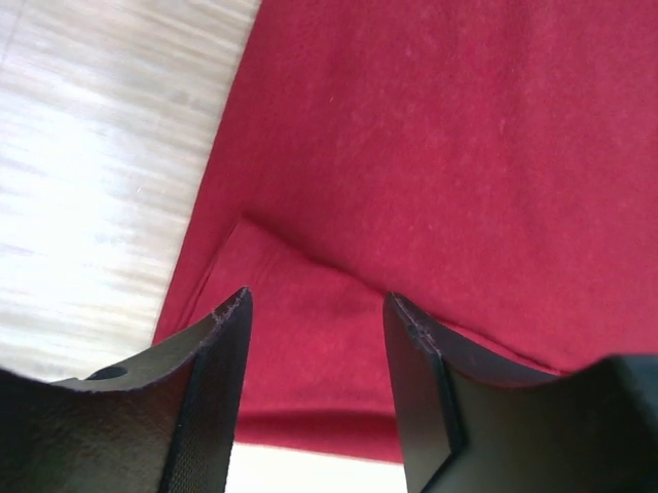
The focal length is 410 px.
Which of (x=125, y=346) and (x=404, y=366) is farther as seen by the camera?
(x=125, y=346)

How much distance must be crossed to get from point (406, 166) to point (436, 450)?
0.134 meters

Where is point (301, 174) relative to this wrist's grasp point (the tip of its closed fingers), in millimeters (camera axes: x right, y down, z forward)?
(-9, -51, 31)

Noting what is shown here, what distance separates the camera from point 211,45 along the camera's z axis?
6.27 inches

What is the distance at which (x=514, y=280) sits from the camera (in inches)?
8.67

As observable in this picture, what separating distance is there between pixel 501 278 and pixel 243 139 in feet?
0.497

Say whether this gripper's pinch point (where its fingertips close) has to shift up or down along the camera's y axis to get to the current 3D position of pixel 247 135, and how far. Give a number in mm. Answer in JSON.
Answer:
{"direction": "up", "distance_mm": 66}

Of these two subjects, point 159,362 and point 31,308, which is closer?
point 159,362

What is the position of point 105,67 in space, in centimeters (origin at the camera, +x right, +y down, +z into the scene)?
(-8.7, -7.0, 15.4)

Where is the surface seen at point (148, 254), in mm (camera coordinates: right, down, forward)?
(-81, 2, 179)

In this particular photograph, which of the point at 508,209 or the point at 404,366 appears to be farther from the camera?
the point at 508,209

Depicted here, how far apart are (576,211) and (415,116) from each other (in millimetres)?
107

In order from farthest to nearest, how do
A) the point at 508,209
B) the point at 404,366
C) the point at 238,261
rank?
the point at 508,209, the point at 238,261, the point at 404,366

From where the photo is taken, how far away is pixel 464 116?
18.7 centimetres

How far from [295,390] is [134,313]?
8.9 centimetres

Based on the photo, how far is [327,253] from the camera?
193mm

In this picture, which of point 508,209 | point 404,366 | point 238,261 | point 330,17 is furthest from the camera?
point 508,209

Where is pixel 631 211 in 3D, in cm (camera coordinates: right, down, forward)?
(16.8, -2.1, 22.2)

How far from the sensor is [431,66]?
0.177 meters

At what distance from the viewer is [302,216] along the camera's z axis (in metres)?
0.186

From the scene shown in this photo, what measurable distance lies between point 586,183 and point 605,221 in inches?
1.07

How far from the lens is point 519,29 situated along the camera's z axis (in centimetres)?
18.0

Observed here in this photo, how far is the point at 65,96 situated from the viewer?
154 millimetres

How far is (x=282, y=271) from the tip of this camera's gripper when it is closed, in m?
0.047

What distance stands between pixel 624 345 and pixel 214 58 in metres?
0.284

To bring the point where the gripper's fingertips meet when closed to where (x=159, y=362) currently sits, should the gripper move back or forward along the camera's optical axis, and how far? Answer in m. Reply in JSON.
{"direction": "back", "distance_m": 0.068}

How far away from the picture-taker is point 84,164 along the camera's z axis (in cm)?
16.3
